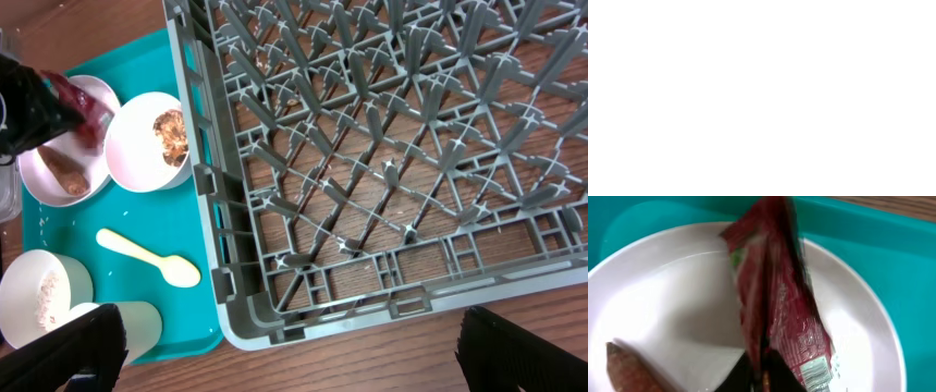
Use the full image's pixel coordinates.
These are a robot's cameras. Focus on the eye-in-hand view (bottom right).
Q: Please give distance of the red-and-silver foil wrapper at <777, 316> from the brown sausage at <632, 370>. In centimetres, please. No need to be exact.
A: That's roughly 9 centimetres.
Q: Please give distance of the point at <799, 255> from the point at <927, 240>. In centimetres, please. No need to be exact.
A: That's roughly 8 centimetres.
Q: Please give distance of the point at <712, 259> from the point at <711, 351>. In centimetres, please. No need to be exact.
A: That's roughly 6 centimetres.
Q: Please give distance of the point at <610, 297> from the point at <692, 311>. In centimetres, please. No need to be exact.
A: That's roughly 4 centimetres.
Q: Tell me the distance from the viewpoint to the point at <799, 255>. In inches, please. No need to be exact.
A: It's 4 inches away.
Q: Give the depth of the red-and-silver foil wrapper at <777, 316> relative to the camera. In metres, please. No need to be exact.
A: It's 0.10 metres away.
